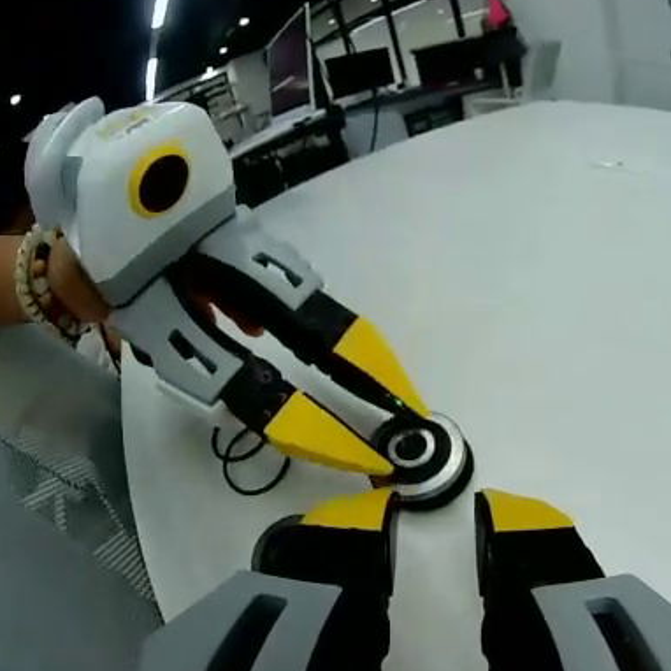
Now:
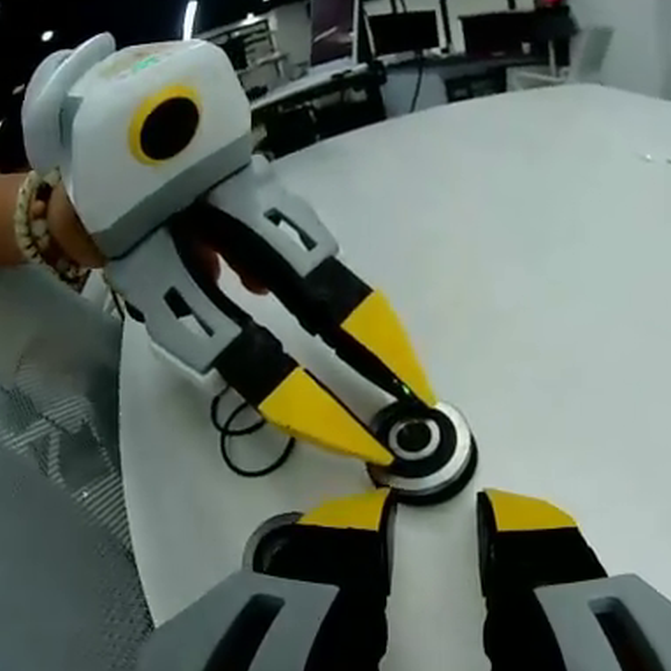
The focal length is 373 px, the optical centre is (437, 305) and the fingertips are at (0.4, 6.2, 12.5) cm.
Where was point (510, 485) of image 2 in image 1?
[506, 485]
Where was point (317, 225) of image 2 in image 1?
[301, 264]
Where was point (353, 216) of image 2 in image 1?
[331, 255]
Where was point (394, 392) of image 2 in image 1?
[389, 408]
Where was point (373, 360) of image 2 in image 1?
[366, 380]
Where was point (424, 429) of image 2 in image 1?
[419, 439]
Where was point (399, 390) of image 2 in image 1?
[393, 405]
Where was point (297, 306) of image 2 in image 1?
[291, 339]
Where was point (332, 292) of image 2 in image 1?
[322, 321]
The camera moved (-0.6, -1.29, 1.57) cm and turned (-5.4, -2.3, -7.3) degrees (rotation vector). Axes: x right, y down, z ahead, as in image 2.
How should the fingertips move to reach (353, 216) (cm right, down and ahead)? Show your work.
In image 1: (331, 255)
Lens distortion: small
With the camera's turn undone = (331, 255) rotated by (5.4, 2.3, 7.3) degrees = (355, 207)
Disparity in y = 207 - 216 = -9 px, too small to triangulate
Estimated depth ≈ 32.2 cm
Right of the camera ≈ -7.5 cm
Down from the camera ≈ -8.0 cm
Offset = (right, down, depth) - fingertips = (-7.5, -8.0, 32.2) - (0.4, 6.2, 12.5) = (-7.9, -14.2, 19.7) cm
Between the fingers? no
